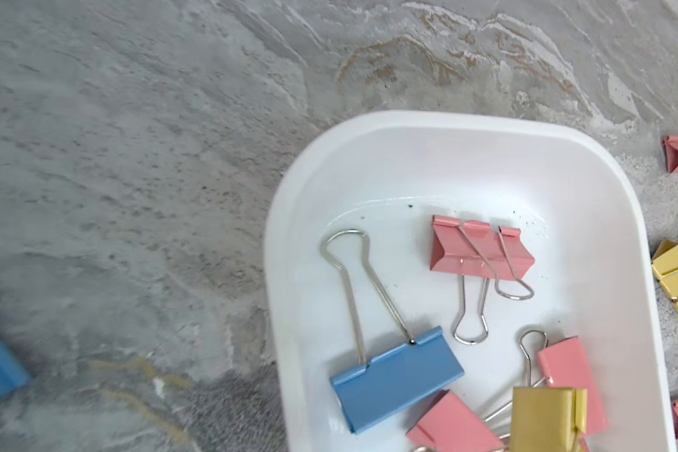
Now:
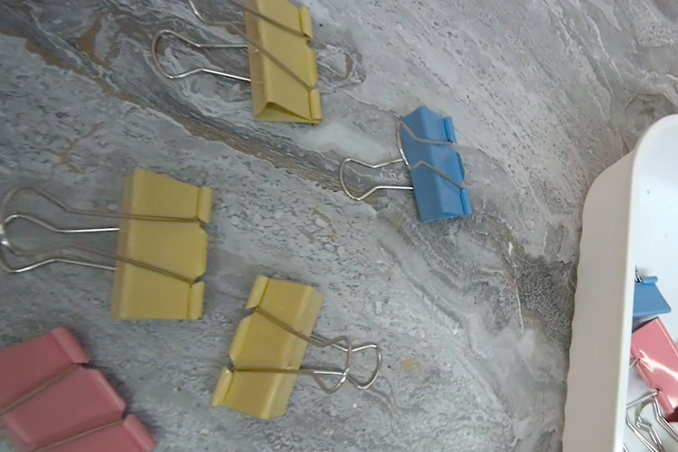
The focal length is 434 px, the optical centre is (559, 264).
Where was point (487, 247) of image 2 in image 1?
[105, 407]
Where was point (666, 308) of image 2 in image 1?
[458, 371]
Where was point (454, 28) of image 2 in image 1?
out of view
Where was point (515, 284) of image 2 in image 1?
[188, 435]
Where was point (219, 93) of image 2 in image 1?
out of view
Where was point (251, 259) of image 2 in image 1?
out of view
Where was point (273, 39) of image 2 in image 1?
out of view
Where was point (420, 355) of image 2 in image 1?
out of view
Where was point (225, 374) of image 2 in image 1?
out of view
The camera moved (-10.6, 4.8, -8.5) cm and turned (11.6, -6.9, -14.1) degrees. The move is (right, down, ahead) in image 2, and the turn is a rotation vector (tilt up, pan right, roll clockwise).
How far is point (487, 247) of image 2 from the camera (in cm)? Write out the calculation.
Match in image 1: (105, 407)
Lens distortion: small, but non-square pixels can throw off triangulation
Depth ≈ 24.1 cm
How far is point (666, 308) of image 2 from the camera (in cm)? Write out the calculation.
Match in image 1: (458, 371)
Lens distortion: small
With the camera's turn undone = (458, 371) rotated by (-11.6, 6.9, 14.1) degrees = (472, 442)
Parallax in x = 472 − 666 = -194 px
Pixels from centre = 472 − 559 = -87 px
Depth = (focal length × move right − pixels from centre × move ahead) / parallax = (434 × (-10.6) − (-87) × (-8.5)) / (-194) = (-4600.4 − 739.5) / (-194) = -5339.9 / (-194) = 27.5 cm
